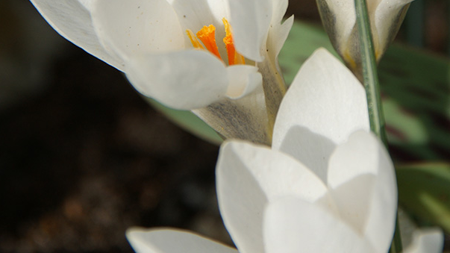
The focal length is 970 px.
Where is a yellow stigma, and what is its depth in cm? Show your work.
Position in the image: (211, 45)
Edge pixels: (186, 29), (245, 59)
Size in the image = √((245 − 186)² + (59 − 29)²) = 66 px
Actual size ≈ 1.0 cm
Distance from the camera = focal length × actual size / size in the image = 970 × 1.0 / 66 = 14.7 cm
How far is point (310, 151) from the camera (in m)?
0.138
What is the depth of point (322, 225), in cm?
12.1
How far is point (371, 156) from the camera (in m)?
0.127
